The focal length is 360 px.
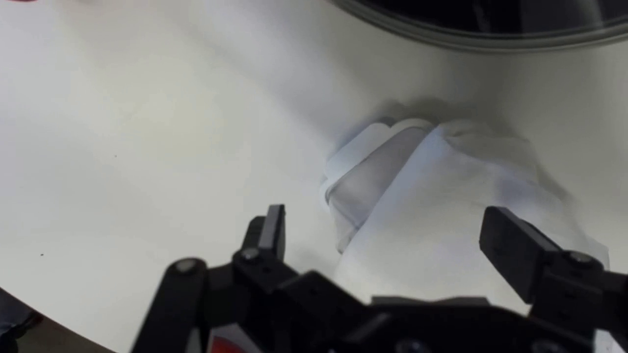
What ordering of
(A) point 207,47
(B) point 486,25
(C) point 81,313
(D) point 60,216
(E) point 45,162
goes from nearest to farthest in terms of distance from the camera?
(B) point 486,25 → (A) point 207,47 → (E) point 45,162 → (D) point 60,216 → (C) point 81,313

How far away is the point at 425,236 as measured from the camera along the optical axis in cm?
19.3

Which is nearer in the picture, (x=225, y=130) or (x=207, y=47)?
(x=207, y=47)

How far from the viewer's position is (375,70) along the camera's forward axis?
0.798 ft

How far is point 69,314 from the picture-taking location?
39.8 centimetres

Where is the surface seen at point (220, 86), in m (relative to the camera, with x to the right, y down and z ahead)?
(-0.066, -0.064, 0.256)

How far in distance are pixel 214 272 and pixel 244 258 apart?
1.0cm

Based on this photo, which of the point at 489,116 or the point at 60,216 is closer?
the point at 489,116

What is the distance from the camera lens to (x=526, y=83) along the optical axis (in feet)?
0.792

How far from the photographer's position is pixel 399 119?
0.259 meters

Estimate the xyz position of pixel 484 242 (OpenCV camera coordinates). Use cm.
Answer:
(7.5, 2.9, 15.9)

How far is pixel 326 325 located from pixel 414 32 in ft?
0.352

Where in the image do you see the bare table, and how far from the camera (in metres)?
(171,195), 0.307 metres

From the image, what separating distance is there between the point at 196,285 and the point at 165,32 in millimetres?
201

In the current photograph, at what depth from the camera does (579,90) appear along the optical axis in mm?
242

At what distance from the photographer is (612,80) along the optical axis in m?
0.237

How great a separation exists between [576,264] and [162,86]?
25.8 centimetres

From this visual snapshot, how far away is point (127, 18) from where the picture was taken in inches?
9.36
